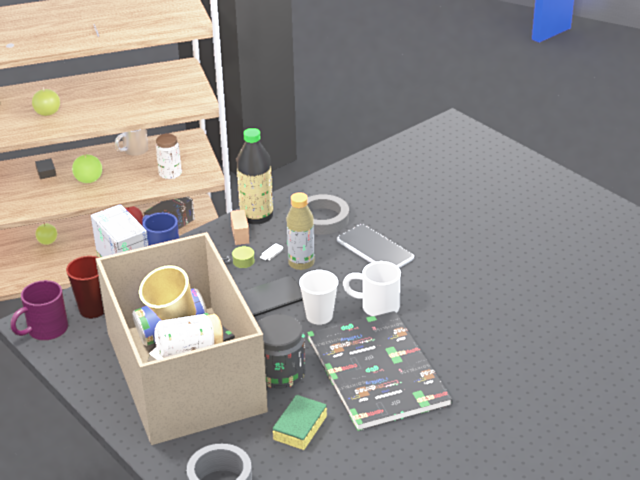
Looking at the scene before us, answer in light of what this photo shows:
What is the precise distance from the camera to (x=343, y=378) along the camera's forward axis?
2052 mm

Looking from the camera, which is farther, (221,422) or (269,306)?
(269,306)

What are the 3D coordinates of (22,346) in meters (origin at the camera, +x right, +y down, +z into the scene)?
(-0.532, 0.191, 2.155)

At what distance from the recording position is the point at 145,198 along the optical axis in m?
3.255

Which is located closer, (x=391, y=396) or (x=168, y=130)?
(x=391, y=396)

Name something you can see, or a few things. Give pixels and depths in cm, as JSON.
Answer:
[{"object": "sponge", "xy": [299, 422], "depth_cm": 195.0}, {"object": "cup", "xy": [167, 292], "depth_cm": 201.8}]

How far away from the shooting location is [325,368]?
2089 mm

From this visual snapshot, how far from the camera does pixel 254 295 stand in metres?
2.249

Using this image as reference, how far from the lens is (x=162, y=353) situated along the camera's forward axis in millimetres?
1911

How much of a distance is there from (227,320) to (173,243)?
0.165 meters

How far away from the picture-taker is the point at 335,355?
2.099 m

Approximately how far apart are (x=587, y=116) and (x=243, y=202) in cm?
196.5

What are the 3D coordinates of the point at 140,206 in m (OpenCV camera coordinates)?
(-0.542, -0.101, 3.635)

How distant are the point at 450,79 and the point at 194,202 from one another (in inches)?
45.13

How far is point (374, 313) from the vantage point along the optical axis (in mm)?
2201

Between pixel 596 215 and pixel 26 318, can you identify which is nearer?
pixel 26 318

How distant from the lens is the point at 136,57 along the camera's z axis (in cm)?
445.5

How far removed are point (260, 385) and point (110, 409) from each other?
0.864 ft
